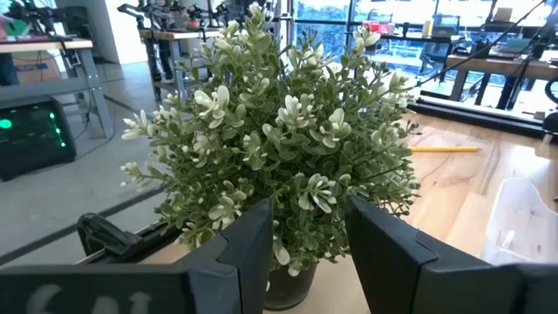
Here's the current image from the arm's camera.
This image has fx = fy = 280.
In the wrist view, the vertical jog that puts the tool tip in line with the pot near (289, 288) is 12 cm down.
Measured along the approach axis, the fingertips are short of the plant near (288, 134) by 4 cm.
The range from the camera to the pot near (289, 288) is 23 cm.
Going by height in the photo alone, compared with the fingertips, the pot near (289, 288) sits lower.
